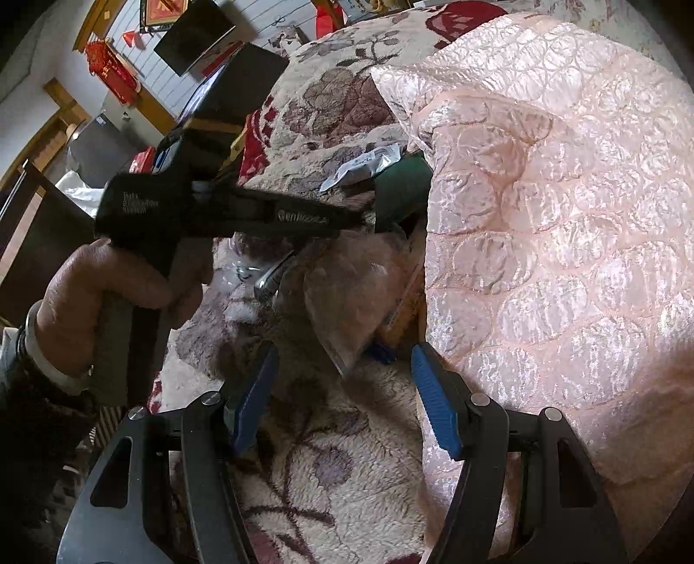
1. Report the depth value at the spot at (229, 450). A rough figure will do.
That's 6 centimeters.
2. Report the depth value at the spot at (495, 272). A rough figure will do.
That's 10 centimeters.
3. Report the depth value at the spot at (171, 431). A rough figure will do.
That's 6 centimeters.
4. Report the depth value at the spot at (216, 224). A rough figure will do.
That's 10 centimeters.
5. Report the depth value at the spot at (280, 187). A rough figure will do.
That's 30 centimeters.
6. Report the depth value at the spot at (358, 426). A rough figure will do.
That's 14 centimeters.
